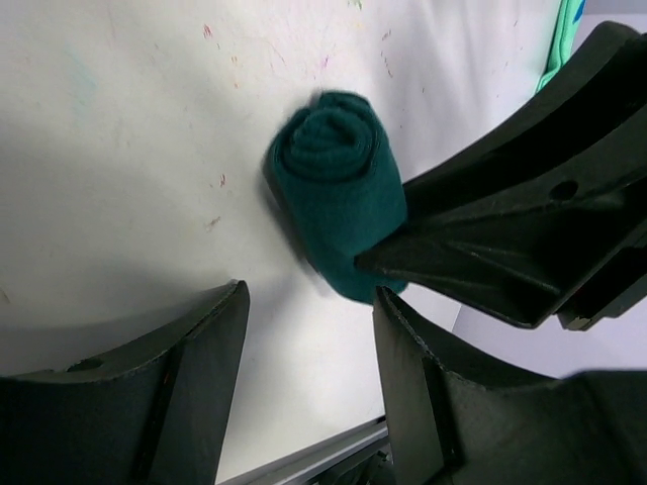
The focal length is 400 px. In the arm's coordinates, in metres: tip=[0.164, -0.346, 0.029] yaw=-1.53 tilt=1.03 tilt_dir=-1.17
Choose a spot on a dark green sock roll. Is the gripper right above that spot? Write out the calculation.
Dark green sock roll: at (334, 167)
Going straight down, the gripper lands at: (260, 272)
Offset right in the picture ≈ 0.008 m
Offset up in the picture ≈ 0.049 m
Picture right, in the arm's axes = (cos(yaw), sin(yaw)) = (cos(-1.53), sin(-1.53)) = (0.041, -0.999)
Picture up, in the arm's axes = (-sin(yaw), cos(yaw)) = (0.999, 0.041)
Move = offset right × picture right + offset up × picture up = 0.008 × (0.041, -0.999) + 0.049 × (0.999, 0.041) = (0.049, -0.006) m
New position = tip + move = (0.164, -0.346) + (0.049, -0.006) = (0.213, -0.352) m
Distance to move = √(0.049² + (-0.006)²) = 0.049 m
Lined up (within 0.02 m)? 0.049 ≥ 0.02, so no
